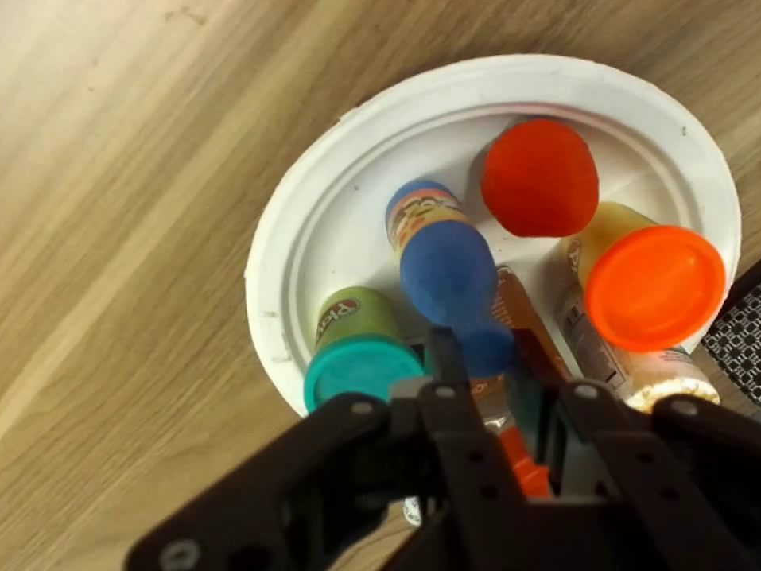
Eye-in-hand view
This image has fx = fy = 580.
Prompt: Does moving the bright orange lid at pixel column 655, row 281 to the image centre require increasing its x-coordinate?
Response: no

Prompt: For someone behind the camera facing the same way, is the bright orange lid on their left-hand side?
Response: no

